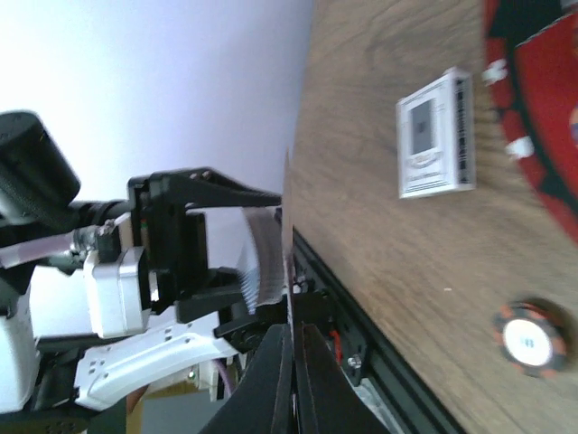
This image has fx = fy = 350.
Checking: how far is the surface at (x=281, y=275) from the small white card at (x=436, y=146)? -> ~16.1 cm
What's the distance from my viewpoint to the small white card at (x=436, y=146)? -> The depth is 27.4 cm.
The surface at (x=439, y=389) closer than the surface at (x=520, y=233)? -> No
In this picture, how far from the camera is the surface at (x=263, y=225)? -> It's 21.6 cm away.
